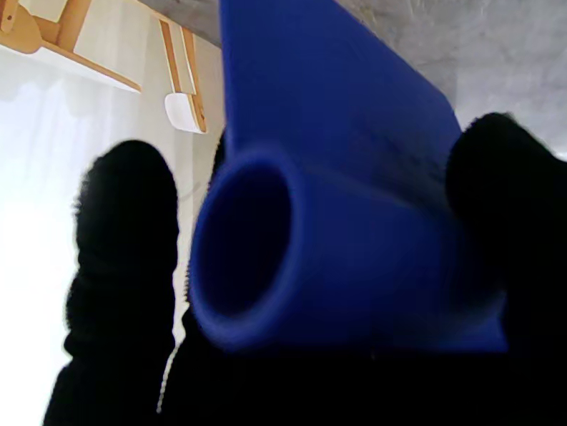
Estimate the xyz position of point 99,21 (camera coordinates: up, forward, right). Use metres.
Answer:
(0.195, 0.397, -0.187)

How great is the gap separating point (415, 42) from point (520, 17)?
4.22 inches

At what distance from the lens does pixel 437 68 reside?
49.6cm

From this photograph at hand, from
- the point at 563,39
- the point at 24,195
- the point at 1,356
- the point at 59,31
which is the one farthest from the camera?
the point at 563,39

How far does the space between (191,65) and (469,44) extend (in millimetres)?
328

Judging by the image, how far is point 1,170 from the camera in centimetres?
30.2

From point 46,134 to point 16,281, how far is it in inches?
4.88

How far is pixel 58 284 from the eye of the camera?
30.8cm

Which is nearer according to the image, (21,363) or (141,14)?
(21,363)

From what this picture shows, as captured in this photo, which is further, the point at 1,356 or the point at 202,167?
the point at 202,167

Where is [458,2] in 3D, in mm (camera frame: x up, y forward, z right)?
(208, 376, 173)

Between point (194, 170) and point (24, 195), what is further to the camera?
point (194, 170)

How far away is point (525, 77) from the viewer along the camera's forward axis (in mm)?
493

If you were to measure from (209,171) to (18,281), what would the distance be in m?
0.212

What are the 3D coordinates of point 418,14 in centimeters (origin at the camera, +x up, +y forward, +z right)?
(20.8, 40.2, 14.2)

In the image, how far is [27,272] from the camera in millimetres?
296

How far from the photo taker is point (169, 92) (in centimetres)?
43.7

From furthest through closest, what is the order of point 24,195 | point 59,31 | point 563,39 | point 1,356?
1. point 563,39
2. point 59,31
3. point 24,195
4. point 1,356

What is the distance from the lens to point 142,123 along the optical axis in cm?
40.0

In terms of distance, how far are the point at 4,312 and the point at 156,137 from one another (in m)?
0.206

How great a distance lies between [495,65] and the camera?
0.472m

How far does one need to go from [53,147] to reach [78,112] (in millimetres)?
43

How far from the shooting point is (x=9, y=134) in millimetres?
312
